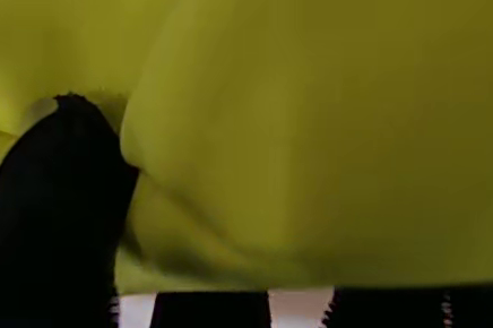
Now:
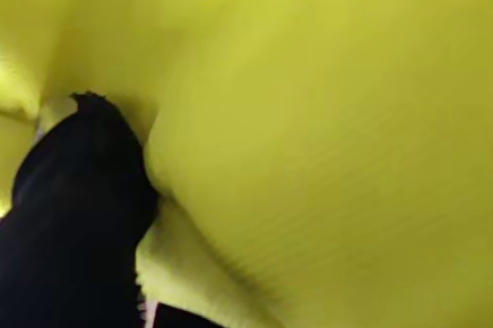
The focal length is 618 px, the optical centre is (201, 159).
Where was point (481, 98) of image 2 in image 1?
out of view
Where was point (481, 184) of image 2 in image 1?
out of view
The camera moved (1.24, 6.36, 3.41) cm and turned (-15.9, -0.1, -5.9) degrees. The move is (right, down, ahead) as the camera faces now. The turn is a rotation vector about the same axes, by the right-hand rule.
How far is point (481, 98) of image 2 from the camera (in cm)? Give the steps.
Match in image 1: out of view, so can't triangulate
Depth ≈ 7.6 cm
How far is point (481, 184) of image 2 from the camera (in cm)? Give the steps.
Match in image 1: out of view, so can't triangulate
Depth ≈ 8.0 cm
